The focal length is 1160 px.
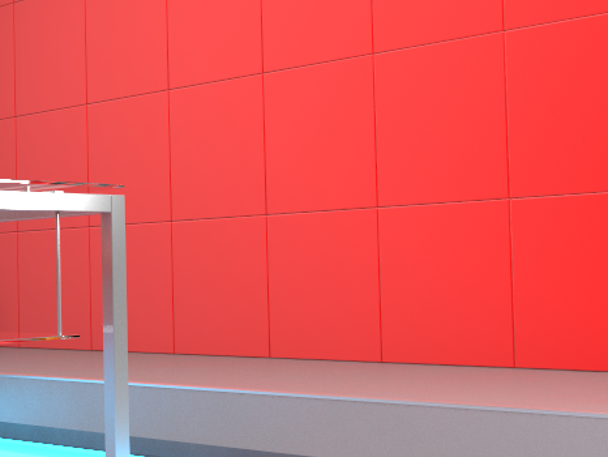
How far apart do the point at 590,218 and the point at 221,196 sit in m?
1.50

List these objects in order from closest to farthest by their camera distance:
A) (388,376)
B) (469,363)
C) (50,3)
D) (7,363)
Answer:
1. (388,376)
2. (469,363)
3. (7,363)
4. (50,3)

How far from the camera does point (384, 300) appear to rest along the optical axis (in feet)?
12.2

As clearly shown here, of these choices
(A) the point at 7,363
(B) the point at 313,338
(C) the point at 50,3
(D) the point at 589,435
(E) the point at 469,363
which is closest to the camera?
(D) the point at 589,435

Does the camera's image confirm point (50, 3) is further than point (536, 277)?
Yes

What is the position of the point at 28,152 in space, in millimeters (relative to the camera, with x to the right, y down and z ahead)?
(-1182, -328, 5033)

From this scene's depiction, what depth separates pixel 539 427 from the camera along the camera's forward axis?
2414mm

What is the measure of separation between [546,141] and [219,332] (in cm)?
149

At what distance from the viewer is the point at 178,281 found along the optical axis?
4.38 meters

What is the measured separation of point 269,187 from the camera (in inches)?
160

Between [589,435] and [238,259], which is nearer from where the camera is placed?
[589,435]

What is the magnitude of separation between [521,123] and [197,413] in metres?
1.25

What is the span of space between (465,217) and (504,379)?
61cm

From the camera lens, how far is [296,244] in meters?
3.97

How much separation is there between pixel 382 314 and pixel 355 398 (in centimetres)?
98

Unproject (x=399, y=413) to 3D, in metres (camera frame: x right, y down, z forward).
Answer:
(0.22, 0.43, 2.66)

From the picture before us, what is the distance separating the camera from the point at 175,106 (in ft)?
14.4

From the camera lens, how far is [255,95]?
162 inches

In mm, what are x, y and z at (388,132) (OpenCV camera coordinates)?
(271, -308, 3707)

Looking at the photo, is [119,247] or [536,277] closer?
[119,247]

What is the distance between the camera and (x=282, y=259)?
158 inches

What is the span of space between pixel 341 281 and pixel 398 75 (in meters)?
0.71

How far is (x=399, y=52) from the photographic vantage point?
3.68 meters
